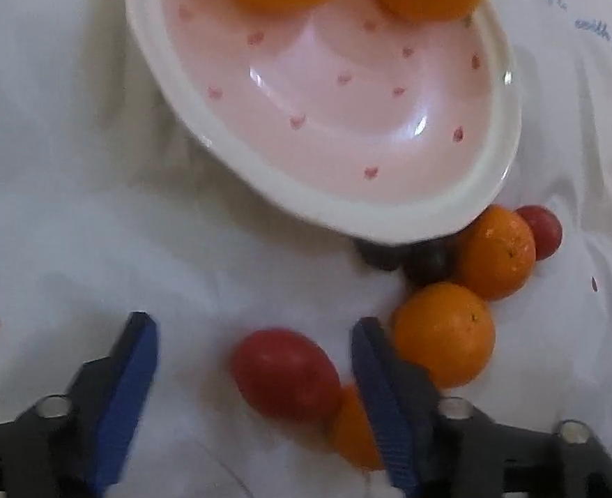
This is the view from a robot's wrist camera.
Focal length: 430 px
What's the z-distance of the spot at pixel (x=370, y=182) from the camera in inches? Roughly is fine.
7

Could you work out the distance between the spot at pixel (x=165, y=220) and the spot at pixel (x=497, y=276) in inches? Roughly is fine.
5

From the camera, how far is the spot at pixel (x=165, y=220) in inches? Roughly is fine.
5

Tell me how far into the scene the spot at pixel (x=339, y=221) sits, measured from the camera. In inches, please. Roughly is fine.
5

